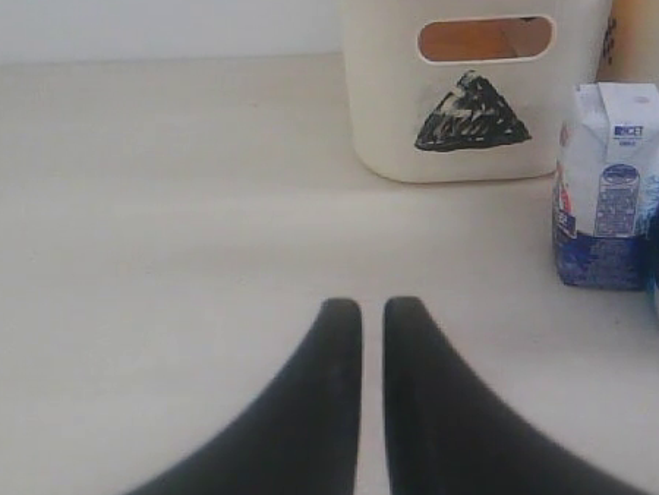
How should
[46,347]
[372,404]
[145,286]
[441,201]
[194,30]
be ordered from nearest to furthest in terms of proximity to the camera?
[372,404] < [46,347] < [145,286] < [441,201] < [194,30]

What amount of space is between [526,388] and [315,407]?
280 mm

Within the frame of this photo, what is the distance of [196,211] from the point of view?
482 millimetres

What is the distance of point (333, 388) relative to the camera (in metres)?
0.09

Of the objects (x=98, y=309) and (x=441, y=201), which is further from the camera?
(x=441, y=201)

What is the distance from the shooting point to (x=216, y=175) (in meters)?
0.52

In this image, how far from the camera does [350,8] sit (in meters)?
0.41

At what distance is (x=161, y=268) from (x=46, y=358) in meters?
0.08

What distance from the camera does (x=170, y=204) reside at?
1.614 ft

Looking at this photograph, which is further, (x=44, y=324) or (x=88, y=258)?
(x=88, y=258)

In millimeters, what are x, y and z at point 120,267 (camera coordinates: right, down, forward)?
(-123, 11, 441)

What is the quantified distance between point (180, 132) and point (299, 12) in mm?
173

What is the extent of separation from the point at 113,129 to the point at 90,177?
73 mm

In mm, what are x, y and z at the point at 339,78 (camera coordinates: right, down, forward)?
(8, -151, 632)

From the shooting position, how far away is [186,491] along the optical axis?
0.06 m

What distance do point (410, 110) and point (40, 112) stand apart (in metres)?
0.34

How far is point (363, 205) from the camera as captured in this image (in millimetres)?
472

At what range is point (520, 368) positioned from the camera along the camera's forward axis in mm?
351

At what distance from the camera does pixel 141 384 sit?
1.201 ft

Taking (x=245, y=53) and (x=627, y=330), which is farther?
(x=245, y=53)

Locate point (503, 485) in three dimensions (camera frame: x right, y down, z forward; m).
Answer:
(0.015, 0.021, 0.064)

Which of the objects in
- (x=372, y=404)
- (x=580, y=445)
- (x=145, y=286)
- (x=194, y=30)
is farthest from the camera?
(x=194, y=30)

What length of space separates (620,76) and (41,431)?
1.305ft
